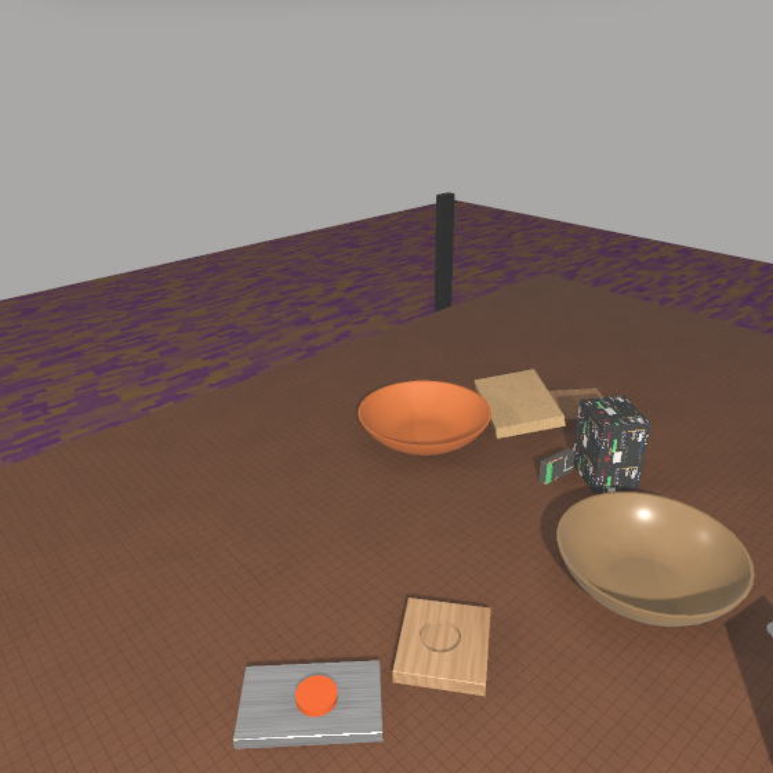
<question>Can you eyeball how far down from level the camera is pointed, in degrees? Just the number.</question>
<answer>27</answer>
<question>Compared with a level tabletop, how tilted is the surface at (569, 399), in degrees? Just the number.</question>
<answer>0</answer>
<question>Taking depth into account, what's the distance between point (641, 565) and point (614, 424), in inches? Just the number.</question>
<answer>6.4</answer>
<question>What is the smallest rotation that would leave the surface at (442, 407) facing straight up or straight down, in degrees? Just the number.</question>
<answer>36</answer>
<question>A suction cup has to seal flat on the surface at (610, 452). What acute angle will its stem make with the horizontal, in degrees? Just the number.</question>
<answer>0</answer>
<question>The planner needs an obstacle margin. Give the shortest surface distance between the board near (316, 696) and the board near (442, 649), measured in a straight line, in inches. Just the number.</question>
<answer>0.4</answer>
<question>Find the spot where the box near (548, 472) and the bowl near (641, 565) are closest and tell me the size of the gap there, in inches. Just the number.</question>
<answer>3.8</answer>
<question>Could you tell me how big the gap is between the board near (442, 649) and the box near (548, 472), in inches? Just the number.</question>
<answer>9.3</answer>
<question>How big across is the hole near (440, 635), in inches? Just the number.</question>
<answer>1.5</answer>
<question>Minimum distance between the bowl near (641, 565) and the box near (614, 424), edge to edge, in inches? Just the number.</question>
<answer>2.5</answer>
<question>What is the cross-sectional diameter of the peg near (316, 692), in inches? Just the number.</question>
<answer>1.4</answer>
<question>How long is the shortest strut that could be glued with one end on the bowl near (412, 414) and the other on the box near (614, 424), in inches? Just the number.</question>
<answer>4.4</answer>
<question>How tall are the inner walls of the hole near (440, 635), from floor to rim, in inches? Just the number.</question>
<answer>0.2</answer>
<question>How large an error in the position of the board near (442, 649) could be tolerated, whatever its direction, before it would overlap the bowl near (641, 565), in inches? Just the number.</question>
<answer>3.3</answer>
